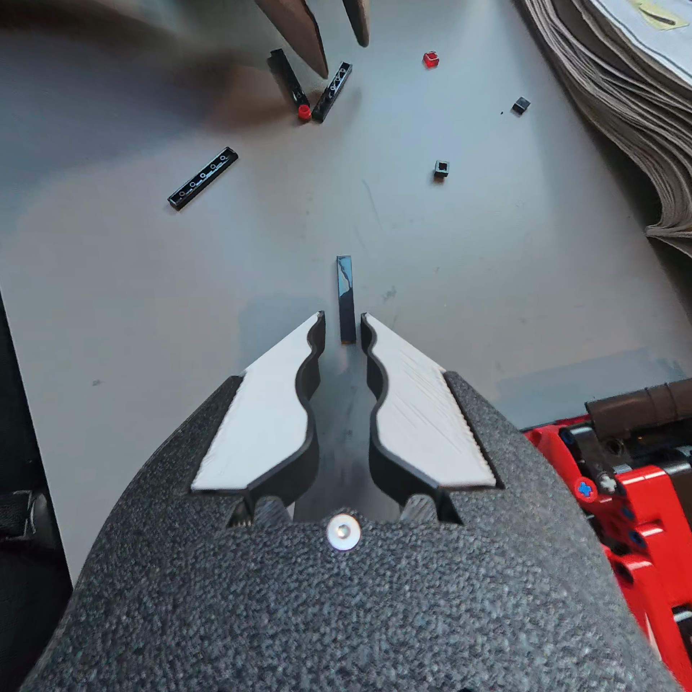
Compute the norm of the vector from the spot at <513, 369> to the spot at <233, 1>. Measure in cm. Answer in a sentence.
The estimated distance from the spot at <233, 1> to the spot at <513, 369> is 30.4 centimeters.
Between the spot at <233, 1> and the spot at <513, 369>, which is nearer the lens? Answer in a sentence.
Out of the spot at <513, 369> and the spot at <233, 1>, closest to the camera is the spot at <513, 369>.
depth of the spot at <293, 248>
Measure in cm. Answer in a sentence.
The depth at the spot at <293, 248> is 16.3 centimeters.
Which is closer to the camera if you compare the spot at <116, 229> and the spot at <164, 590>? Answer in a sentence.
Between the spot at <164, 590> and the spot at <116, 229>, the nearer to the camera turns out to be the spot at <164, 590>.
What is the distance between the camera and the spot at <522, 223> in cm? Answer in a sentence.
The distance between the lens and the spot at <522, 223> is 17.4 centimeters.
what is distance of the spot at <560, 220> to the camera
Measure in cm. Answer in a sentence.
The distance from the camera to the spot at <560, 220> comes out to 17.5 centimeters.
